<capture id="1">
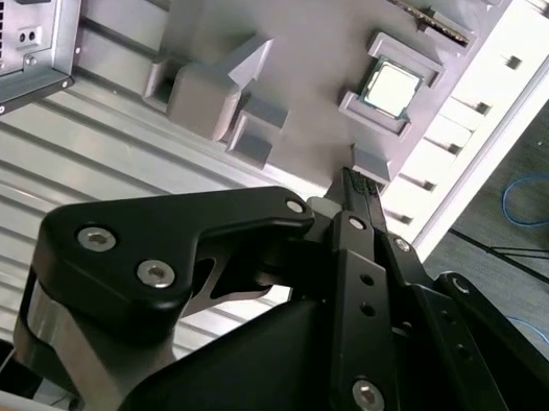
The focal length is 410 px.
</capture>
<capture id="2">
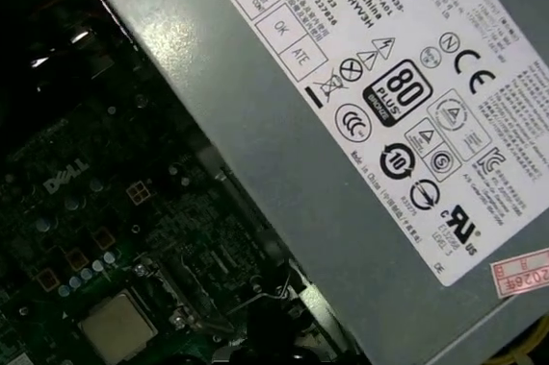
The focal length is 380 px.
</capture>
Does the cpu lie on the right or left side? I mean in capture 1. Right.
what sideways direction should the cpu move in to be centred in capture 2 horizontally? Right.
